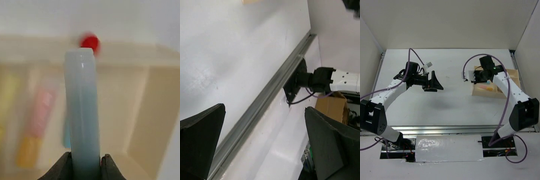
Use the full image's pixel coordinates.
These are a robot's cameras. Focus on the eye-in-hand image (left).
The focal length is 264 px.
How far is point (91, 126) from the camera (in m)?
0.122
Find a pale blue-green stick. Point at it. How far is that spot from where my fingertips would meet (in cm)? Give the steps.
Where the fingertips would meet: at (87, 158), depth ≈ 14.9 cm
Pale blue-green stick: at (81, 112), depth ≈ 11.9 cm
Forward = object depth - fingertip depth = 11.9 - 14.9 = -3.0 cm
Right of the fingertips ≈ -0.1 cm
Down from the fingertips ≈ -2.4 cm
Straight-line distance = √(forward² + right² + down²) = √((-3.0)² + (-0.1)² + (-2.4)²) = 3.8 cm
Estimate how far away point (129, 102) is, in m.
0.350
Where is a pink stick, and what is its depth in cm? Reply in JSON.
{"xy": [37, 126], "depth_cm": 30.2}
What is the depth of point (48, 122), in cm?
30.7
